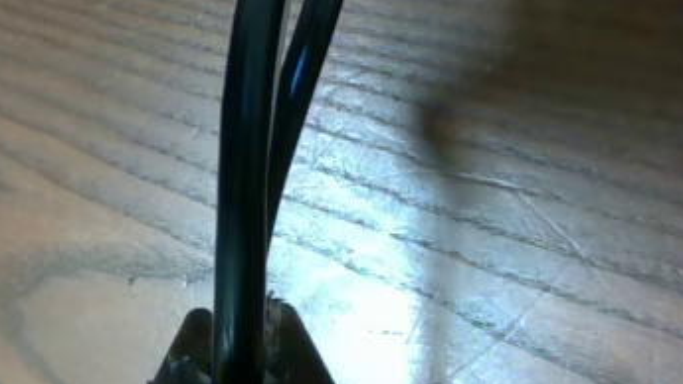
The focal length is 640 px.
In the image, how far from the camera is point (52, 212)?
0.17m

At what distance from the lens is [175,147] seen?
0.482 feet

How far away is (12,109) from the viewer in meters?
0.16

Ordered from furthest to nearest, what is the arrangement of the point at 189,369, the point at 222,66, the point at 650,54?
the point at 222,66, the point at 650,54, the point at 189,369

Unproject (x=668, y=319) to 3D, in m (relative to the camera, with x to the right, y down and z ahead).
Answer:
(0.056, 0.022, 0.126)

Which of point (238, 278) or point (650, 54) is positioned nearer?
point (238, 278)

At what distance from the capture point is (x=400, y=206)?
135 millimetres

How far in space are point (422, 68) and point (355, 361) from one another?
0.07 metres

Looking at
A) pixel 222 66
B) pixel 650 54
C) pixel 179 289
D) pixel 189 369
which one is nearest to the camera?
pixel 189 369

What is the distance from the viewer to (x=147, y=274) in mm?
161

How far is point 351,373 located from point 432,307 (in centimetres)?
2.6

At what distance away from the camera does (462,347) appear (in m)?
0.14

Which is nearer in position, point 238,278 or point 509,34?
point 238,278

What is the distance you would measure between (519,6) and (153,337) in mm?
118

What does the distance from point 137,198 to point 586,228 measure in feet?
0.32

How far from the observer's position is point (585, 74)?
0.385ft

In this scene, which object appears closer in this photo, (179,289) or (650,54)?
(650,54)

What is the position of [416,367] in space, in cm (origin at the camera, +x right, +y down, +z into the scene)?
(1.5, 3.7, 14.5)

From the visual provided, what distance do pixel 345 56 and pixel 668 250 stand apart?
6.6 centimetres

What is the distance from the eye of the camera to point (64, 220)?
0.17 meters

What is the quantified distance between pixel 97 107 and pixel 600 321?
0.12 metres

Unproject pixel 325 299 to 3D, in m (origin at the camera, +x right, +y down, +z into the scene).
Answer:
(-0.004, 0.024, 0.147)

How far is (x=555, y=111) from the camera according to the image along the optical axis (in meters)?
0.12
